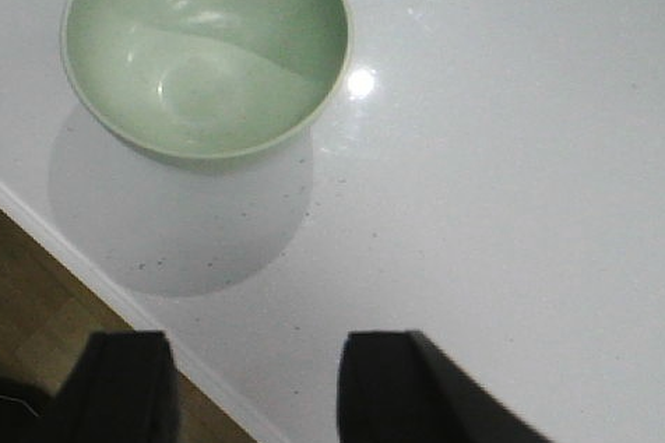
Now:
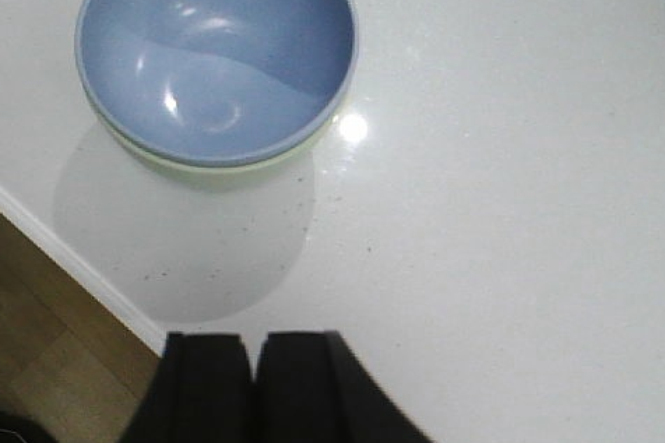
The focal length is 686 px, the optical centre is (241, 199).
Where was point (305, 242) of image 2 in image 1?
[306, 227]
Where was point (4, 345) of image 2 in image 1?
[9, 313]
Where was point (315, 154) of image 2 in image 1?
[314, 131]
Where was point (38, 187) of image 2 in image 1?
[27, 172]
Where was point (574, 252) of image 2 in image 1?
[590, 235]
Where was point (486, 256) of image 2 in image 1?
[497, 240]
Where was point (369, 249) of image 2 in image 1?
[374, 234]
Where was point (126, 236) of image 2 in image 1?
[119, 223]
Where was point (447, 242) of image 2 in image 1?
[456, 226]
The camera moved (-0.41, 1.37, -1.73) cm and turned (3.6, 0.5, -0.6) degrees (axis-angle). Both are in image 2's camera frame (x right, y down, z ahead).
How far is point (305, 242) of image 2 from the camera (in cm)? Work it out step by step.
Same point in image 1: (306, 227)
Lens distortion: small
Without the rotation = (306, 227) rotated by (-3.6, -0.5, 0.6) degrees = (300, 271)
Disparity in y = 271 - 242 = 29 px
Pixels from centre = 271 - 199 = 72 px
Depth = (focal length · move down - pixels from centre · move ahead) / disparity = (686 · 1.37 - 72 · (-1.73)) / 29 = (939.82 - (-124.56)) / 29 = 1064.38 / 29 = 36.7 cm
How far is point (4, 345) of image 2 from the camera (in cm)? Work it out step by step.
Same point in image 1: (9, 313)
Lens distortion: small
Without the rotation = (9, 313) rotated by (-3.6, -0.5, 0.6) degrees = (-2, 356)
Disparity in y = 356 - 345 = 11 px
Pixels from centre = 356 - 199 = 157 px
Depth = (focal length · move down - pixels from centre · move ahead) / disparity = (686 · 1.37 - 157 · (-1.73)) / 11 = (939.82 - (-271.61)) / 11 = 1211.43 / 11 = 110.1 cm
